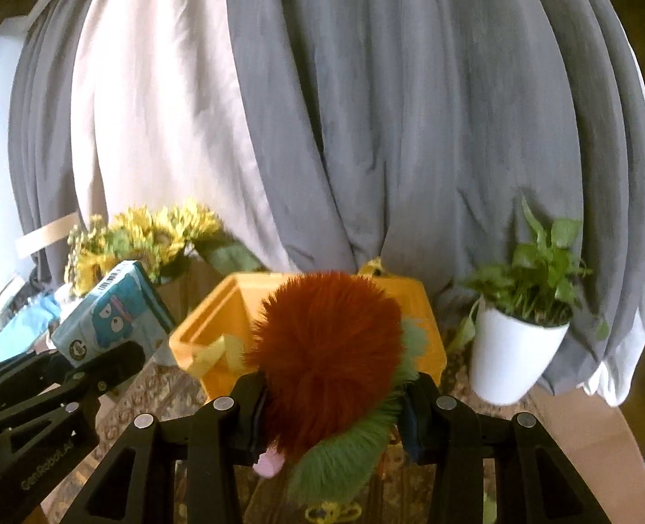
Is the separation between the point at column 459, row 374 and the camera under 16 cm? No.
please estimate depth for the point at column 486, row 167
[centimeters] The point at column 486, row 167 sits about 35.4 cm away.
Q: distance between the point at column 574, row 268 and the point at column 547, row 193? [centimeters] 11.2 cm or so.
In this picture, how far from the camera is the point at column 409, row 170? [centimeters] Close to 33.8 cm.
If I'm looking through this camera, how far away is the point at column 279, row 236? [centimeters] Looks like 55.4 cm.
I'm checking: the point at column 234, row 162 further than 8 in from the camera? Yes.
